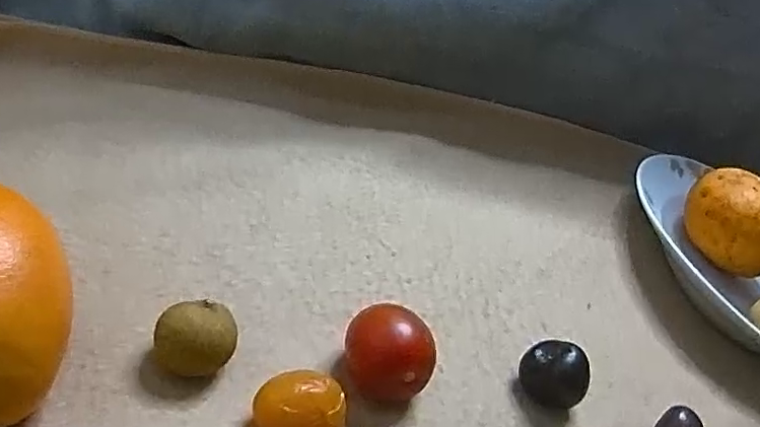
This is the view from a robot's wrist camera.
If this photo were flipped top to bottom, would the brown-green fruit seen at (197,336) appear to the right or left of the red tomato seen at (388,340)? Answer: left
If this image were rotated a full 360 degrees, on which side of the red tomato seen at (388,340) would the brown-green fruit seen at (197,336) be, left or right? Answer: left
